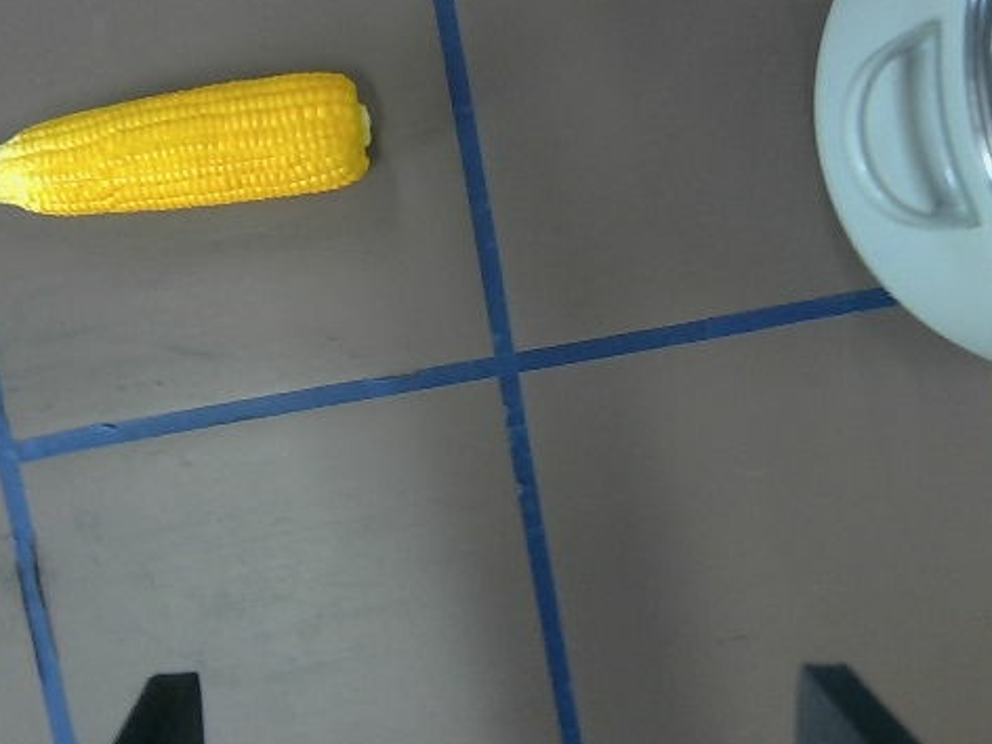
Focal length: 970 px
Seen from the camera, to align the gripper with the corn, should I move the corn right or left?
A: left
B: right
B

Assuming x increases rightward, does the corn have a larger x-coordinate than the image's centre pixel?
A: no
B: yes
A

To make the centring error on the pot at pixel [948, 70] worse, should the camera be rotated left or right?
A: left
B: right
A

